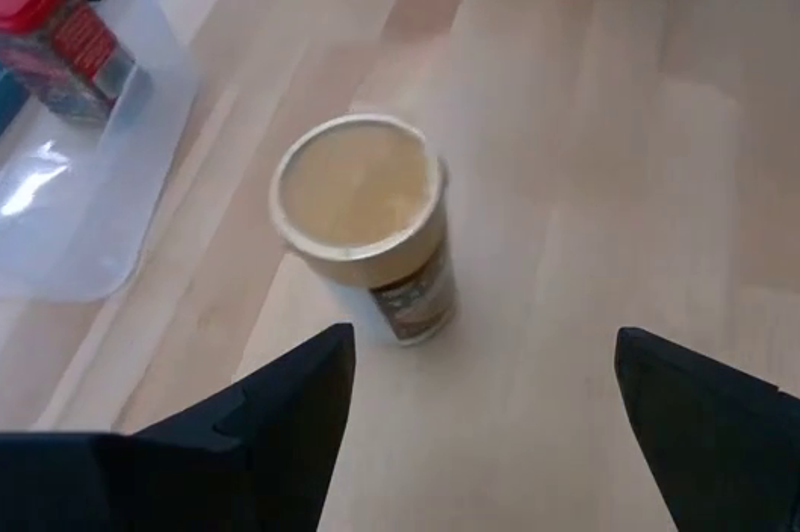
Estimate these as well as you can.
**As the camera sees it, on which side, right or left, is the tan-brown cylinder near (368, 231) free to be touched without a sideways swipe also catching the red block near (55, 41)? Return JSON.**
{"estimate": "right"}

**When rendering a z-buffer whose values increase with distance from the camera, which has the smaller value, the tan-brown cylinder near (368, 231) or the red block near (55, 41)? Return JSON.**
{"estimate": "the tan-brown cylinder"}

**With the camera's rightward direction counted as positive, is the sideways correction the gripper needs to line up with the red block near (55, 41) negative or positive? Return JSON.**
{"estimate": "negative"}

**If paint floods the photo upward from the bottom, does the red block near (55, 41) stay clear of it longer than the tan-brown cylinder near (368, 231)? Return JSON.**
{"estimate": "yes"}

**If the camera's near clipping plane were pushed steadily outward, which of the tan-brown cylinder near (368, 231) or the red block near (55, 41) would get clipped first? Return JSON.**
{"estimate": "the tan-brown cylinder"}

